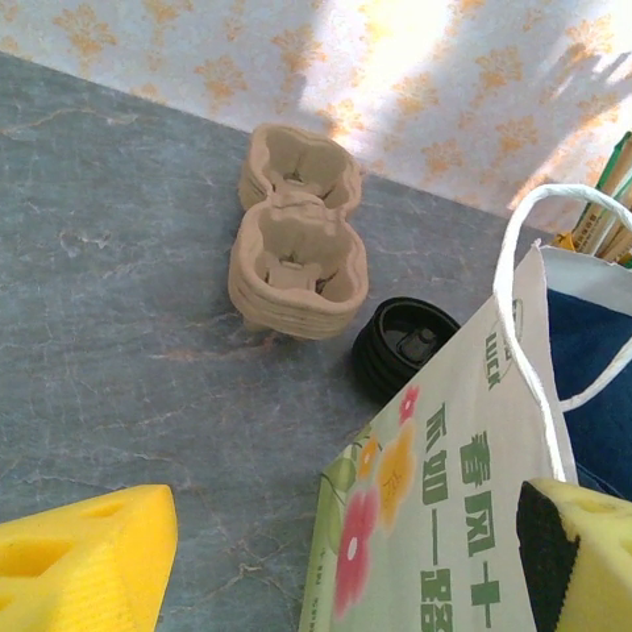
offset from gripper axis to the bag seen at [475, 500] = right by 4.7 cm / down by 6.6 cm
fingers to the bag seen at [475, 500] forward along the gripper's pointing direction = 6.8 cm
